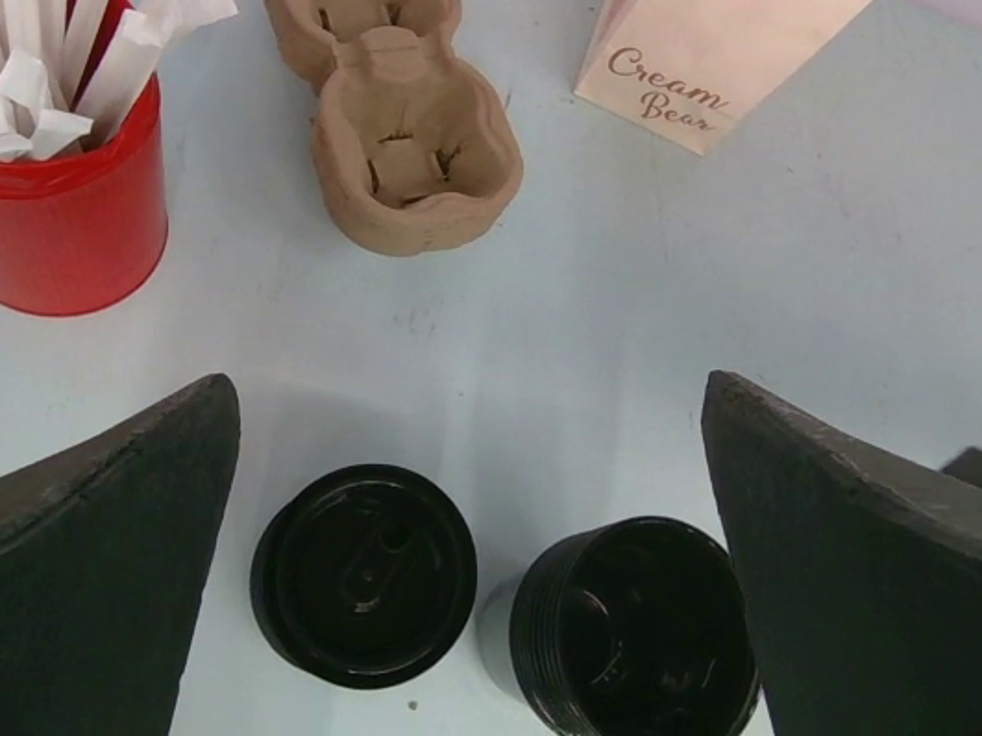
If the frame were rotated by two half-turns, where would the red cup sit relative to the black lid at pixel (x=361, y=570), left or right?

Left.

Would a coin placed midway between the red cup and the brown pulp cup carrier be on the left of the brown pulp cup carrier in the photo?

Yes.

